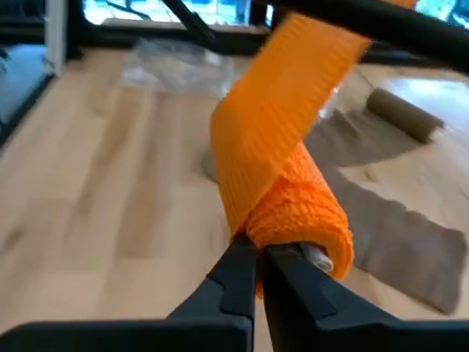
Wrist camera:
grip width for the small roll at (413, 120):
3 cm
est. length of the small roll at (413, 120):
10 cm
depth reading for the small roll at (413, 120):
43 cm
